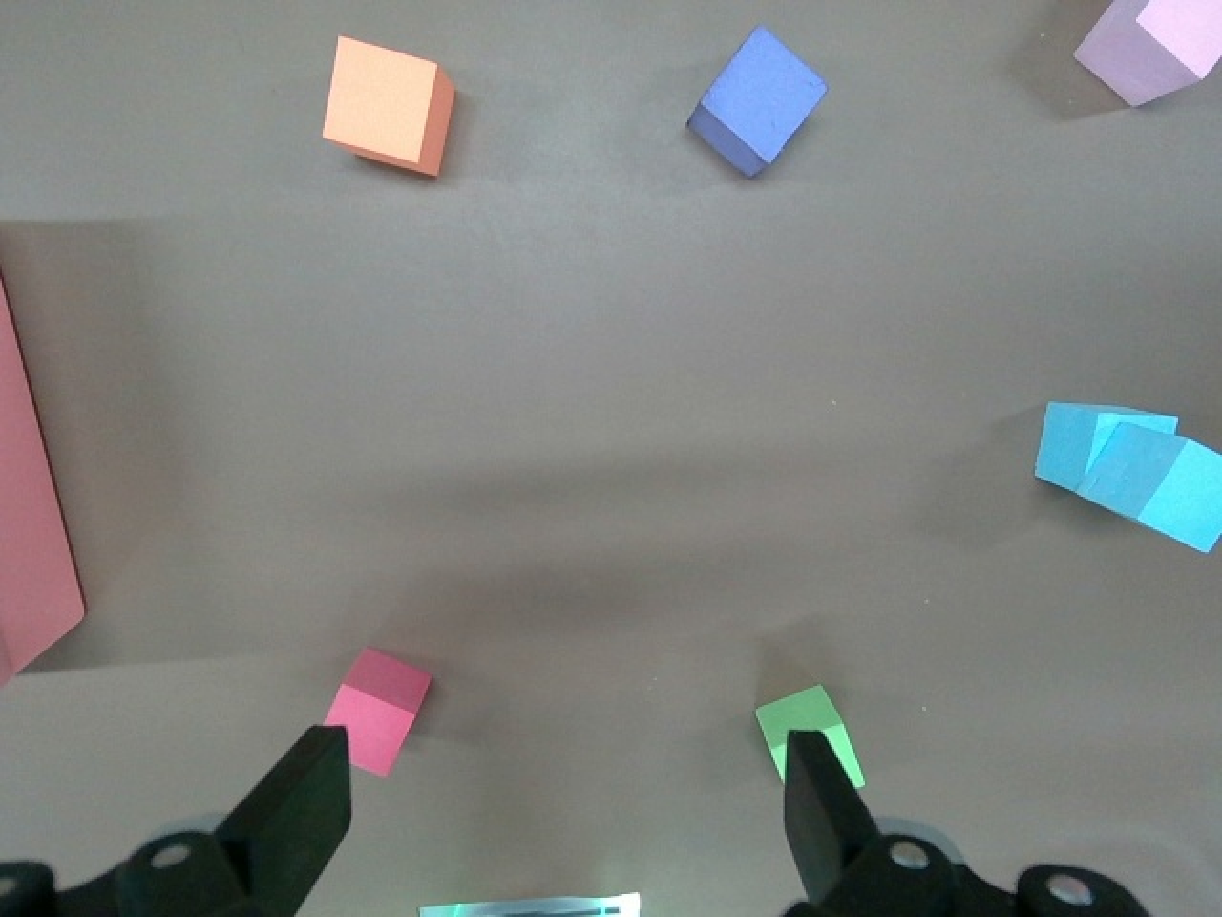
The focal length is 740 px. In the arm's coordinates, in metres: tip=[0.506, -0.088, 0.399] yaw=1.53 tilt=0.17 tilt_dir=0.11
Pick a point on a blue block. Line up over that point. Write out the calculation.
Blue block: pixel (766, 90)
Spot straight below the gripper: (589, 414)
Gap right in the picture ≈ 0.114 m
Gap up in the picture ≈ 0.212 m
Picture right, in the arm's axes = (cos(yaw), sin(yaw)) = (cos(1.53), sin(1.53)) = (0.041, 0.999)
Picture up, in the arm's axes = (-sin(yaw), cos(yaw)) = (-0.999, 0.041)
Move = gap right × picture right + gap up × picture up = 0.114 × (0.041, 0.999) + 0.212 × (-0.999, 0.041) = (-0.207, 0.123) m
Target = tip + move = (0.506, -0.088) + (-0.207, 0.123) = (0.299, 0.035) m
Length of the move = √((-0.207)² + 0.123²) = 0.241 m
Already lined up (within 0.02 m)? 0.241 ≥ 0.02, so no
